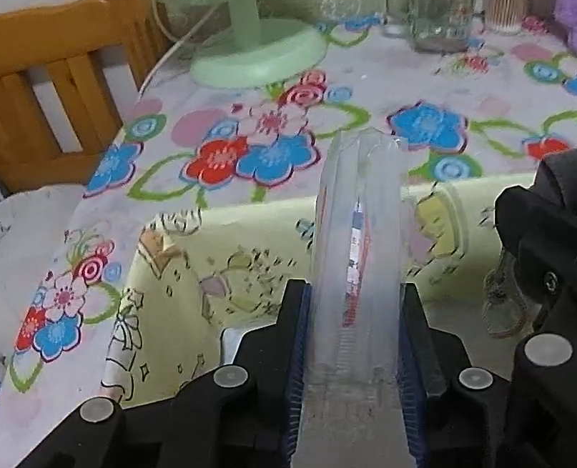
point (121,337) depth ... 15.5 cm.
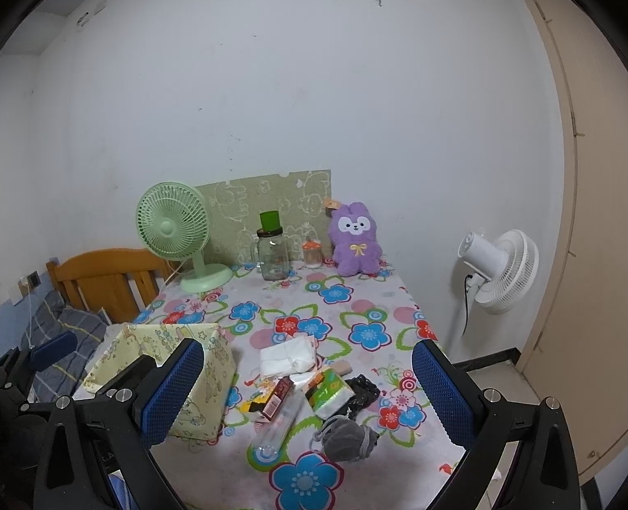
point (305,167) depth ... 72.2 cm.
